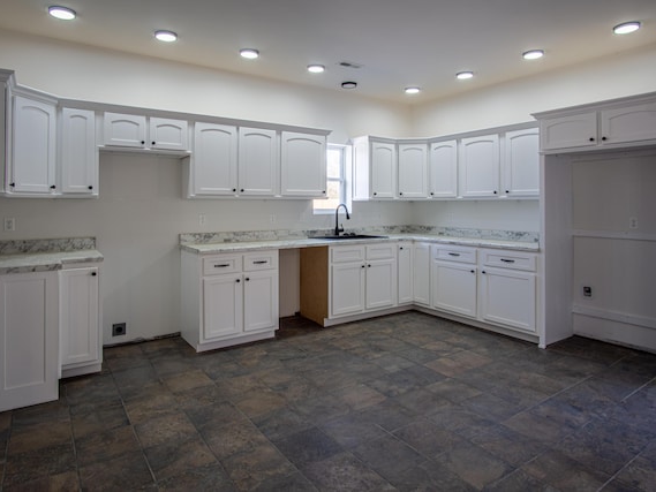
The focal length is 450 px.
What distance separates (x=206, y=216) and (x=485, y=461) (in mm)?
3317

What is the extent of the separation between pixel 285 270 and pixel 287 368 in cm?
172

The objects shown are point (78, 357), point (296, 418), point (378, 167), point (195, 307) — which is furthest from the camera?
point (378, 167)

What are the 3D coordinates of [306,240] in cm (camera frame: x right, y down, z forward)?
(-23, -6, 478)

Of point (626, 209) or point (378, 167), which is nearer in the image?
point (626, 209)

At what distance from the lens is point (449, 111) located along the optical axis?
5.67 m

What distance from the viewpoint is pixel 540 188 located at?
13.4 ft

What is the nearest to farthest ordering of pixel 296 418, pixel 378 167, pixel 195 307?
pixel 296 418, pixel 195 307, pixel 378 167

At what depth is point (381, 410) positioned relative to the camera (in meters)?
2.85

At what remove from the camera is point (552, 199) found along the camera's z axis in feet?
13.6

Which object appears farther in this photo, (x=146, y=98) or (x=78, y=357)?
(x=146, y=98)

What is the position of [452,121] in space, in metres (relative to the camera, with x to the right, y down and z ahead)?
(1.56, -1.56, 5.62)

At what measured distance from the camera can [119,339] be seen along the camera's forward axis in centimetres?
411

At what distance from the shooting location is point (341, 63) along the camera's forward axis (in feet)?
14.5

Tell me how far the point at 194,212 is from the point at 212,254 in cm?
74

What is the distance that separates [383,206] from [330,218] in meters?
0.84

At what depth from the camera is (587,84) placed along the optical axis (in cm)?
430

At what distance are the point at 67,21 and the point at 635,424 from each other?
4.74 m

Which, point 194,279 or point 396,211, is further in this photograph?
point 396,211

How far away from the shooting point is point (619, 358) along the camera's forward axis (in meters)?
3.76

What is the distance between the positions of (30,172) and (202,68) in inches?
76.6

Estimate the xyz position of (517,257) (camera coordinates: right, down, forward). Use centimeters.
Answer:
(178, 11, 422)

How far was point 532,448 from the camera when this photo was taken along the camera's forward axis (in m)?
2.39
